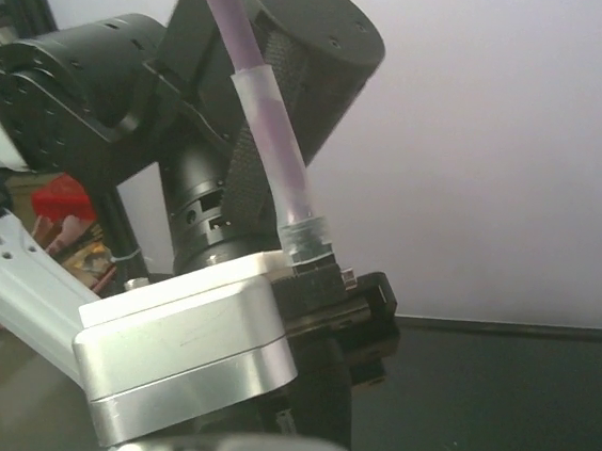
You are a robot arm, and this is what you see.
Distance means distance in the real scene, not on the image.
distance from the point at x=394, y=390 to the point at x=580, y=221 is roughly thirty-one centimetres
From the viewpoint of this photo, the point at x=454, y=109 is fifty-one centimetres away.
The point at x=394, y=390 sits fifty-two centimetres from the camera.
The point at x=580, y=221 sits fifty-four centimetres from the camera.
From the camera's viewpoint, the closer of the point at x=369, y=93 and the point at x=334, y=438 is the point at x=334, y=438.
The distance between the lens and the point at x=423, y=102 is fifty-two centimetres.
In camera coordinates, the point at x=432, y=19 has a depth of forty-seven centimetres.
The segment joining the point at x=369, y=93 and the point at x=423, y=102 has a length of six centimetres.
